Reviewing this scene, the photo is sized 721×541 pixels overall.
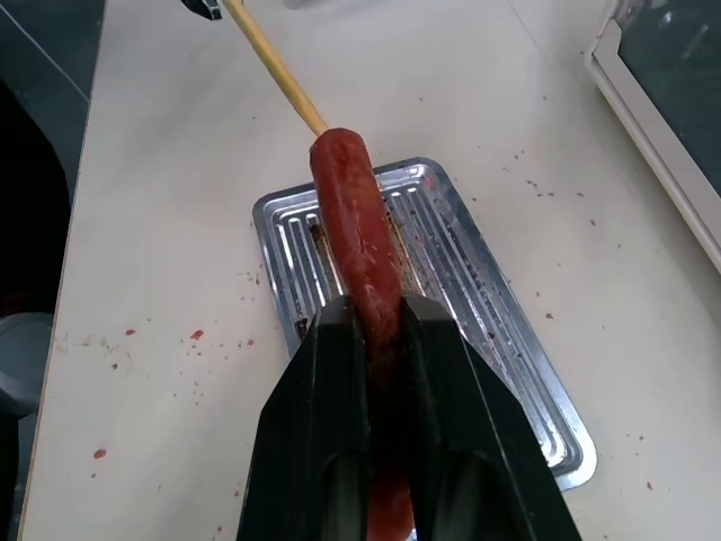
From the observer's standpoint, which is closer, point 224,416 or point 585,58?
point 224,416

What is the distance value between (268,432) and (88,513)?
203mm

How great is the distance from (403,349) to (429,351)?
0.012 m

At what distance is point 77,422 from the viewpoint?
0.227 m

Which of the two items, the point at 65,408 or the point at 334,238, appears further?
the point at 65,408

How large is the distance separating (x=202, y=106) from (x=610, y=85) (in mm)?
316

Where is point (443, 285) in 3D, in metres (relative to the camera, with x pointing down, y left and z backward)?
(0.010, -0.055, -0.270)

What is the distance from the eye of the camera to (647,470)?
8.86 inches

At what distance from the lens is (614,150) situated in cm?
33.1

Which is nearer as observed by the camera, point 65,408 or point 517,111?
point 65,408

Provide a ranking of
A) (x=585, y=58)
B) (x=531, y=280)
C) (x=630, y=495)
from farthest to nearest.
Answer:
(x=585, y=58) → (x=531, y=280) → (x=630, y=495)

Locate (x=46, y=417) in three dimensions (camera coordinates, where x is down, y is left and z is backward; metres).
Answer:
(0.077, 0.159, -0.229)

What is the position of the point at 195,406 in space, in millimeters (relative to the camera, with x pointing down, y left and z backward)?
(72, 82, -233)

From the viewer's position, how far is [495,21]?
0.423 metres

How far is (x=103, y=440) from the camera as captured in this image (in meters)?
0.223

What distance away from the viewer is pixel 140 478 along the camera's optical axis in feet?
0.706

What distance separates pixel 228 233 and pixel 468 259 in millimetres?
153

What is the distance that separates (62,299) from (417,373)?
26.9 cm

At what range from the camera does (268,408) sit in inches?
2.61

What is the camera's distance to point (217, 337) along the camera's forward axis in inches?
9.84

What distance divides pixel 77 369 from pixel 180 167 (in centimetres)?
15.1

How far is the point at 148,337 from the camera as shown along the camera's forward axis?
0.251 m

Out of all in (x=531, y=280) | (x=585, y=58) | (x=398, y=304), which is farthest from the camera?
(x=585, y=58)
